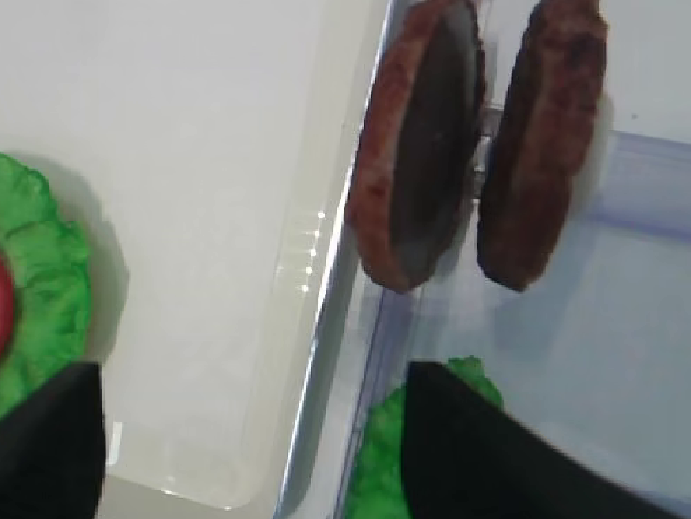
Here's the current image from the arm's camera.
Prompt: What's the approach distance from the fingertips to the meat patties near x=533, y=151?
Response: 6.4 cm along the approach axis.

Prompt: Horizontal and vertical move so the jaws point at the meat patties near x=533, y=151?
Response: The offset is 7.0 cm to the right and 3.2 cm up.

